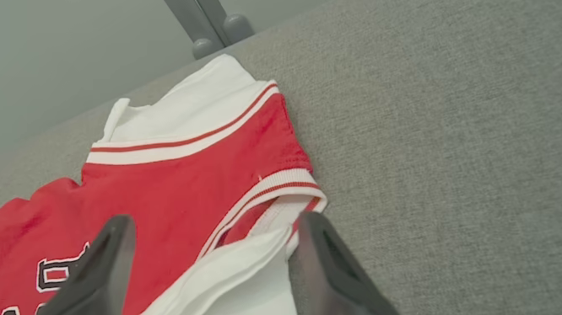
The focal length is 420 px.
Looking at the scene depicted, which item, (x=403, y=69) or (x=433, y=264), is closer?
(x=433, y=264)

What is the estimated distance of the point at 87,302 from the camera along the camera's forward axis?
71mm

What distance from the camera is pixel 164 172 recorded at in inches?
10.08

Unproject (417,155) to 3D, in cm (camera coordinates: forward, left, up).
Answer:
(20.5, -6.1, 0.0)

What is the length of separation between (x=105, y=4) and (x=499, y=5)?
54.3 centimetres

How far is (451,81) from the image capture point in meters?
0.23

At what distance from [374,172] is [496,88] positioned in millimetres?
67

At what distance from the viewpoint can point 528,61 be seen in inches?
8.53

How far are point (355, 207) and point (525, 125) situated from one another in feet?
0.25

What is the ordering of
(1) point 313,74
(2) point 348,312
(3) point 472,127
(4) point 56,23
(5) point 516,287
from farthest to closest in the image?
1. (4) point 56,23
2. (1) point 313,74
3. (3) point 472,127
4. (5) point 516,287
5. (2) point 348,312

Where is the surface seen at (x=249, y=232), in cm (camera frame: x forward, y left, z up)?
(19.2, 1.4, -3.5)

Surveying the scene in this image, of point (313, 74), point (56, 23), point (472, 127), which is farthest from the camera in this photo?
point (56, 23)

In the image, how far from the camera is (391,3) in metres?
0.29

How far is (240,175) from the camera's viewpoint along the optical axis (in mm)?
225

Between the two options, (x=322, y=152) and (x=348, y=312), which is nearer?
(x=348, y=312)

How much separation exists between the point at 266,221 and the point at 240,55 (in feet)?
0.61

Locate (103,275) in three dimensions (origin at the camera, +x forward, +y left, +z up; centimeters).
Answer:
(7.8, 3.5, -2.4)

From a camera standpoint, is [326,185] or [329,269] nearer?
[329,269]

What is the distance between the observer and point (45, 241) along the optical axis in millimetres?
272

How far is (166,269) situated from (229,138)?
87 millimetres

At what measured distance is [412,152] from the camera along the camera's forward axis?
0.679 ft

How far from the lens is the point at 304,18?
0.33m

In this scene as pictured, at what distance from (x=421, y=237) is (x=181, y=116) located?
7.08 inches
